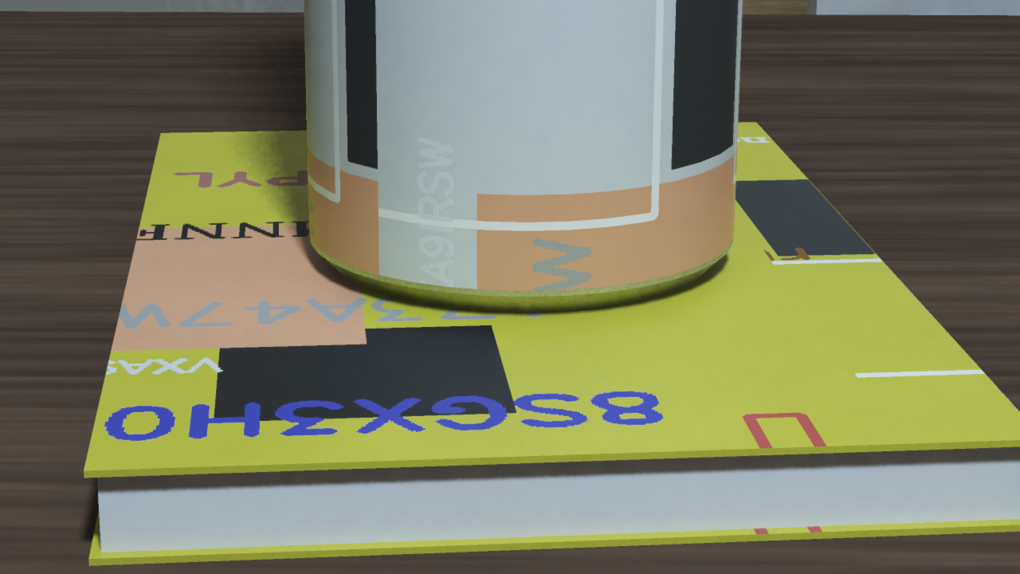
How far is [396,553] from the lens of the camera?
0.294 meters

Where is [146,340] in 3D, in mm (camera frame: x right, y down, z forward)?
(-56, 8, 337)

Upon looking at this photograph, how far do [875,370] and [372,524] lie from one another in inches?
3.22

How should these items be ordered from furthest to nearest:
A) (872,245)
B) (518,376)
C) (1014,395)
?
1. (872,245)
2. (1014,395)
3. (518,376)

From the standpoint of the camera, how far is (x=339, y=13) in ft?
1.138

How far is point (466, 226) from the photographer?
1.127 feet

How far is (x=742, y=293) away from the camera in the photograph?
361mm

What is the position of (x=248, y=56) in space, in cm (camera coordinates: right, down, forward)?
(-7.4, -6.5, 61.6)

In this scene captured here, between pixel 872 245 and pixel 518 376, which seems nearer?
pixel 518 376

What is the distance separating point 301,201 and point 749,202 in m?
0.086

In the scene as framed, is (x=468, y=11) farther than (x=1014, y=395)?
No

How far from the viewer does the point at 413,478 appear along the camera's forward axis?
0.294m

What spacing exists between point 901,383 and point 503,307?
6.7 centimetres

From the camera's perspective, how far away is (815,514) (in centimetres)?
30.1

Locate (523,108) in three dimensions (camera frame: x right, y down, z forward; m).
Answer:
(0.002, -0.028, 0.337)

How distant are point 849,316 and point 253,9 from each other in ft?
14.818

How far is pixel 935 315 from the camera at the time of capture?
39.5 cm

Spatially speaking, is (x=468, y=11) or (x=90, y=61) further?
(x=90, y=61)

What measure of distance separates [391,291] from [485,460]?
0.229 ft

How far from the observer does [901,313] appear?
0.351 metres

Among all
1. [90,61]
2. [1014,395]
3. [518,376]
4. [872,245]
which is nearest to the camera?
[518,376]

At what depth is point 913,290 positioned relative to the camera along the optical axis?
40.9cm
